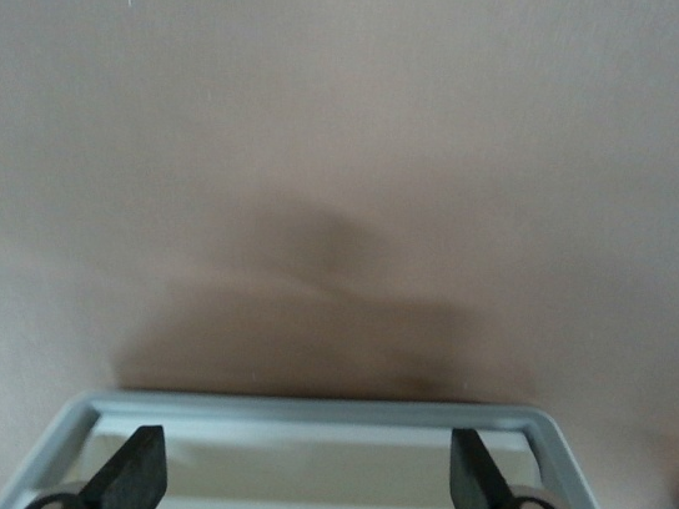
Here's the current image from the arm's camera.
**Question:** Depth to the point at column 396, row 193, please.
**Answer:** Roughly 23.0 centimetres

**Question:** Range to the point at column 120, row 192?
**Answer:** Roughly 23.9 centimetres

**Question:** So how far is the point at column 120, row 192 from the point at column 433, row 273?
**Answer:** Roughly 16.2 centimetres

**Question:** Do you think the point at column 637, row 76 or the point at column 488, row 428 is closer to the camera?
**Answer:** The point at column 637, row 76

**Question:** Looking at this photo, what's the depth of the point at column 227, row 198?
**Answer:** Roughly 23.7 centimetres

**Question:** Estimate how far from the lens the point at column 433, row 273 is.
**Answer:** Roughly 24.8 centimetres

